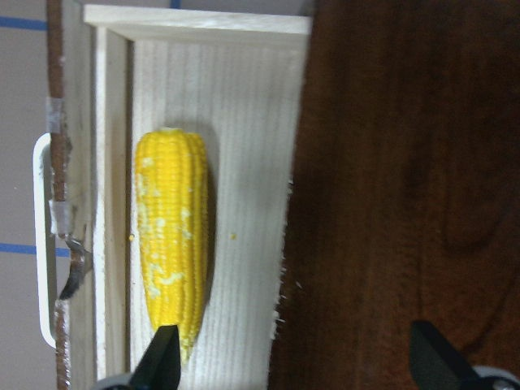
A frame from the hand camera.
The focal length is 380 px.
Operator: Please report the left/right offset of the white handle at (41, 243) from the gripper. Measure in cm.
Robot: 17.6 centimeters to the left
Operator: Along the approach direction, how far must the gripper still advance to reach the white handle at (41, 243) in cm?
Robot: 11.7 centimeters
Operator: Measure how far the white handle at (41, 243) sits above or below the gripper's centerline in the wrist view. Measure in cm.
Robot: 1.0 centimeters up
